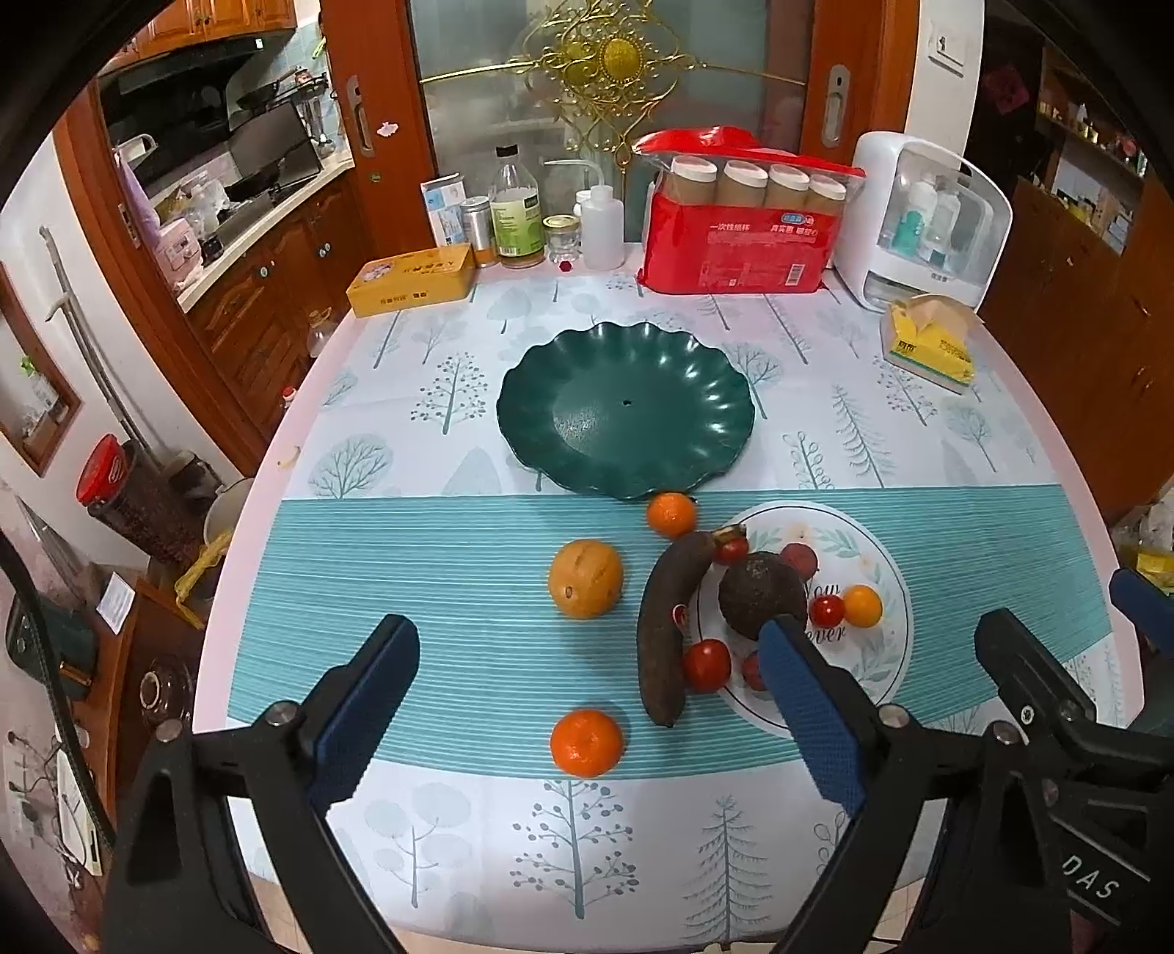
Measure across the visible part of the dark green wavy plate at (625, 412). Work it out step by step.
True size ≈ 24.0 cm
Opposite edges: (497, 410), (753, 410)
Size in the image = 753 - 497 = 256 px
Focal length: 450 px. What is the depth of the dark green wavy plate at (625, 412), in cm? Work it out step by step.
Distance = focal length × true size / size in the image = 450 × 24.0 / 256 = 42.2 cm
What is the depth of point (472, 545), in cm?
36.0
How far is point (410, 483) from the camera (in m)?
0.398
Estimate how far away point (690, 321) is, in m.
0.523
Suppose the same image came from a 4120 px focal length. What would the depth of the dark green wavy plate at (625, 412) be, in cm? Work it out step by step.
Distance = focal length × true size / size in the image = 4120 × 24.0 / 256 = 386.2 cm
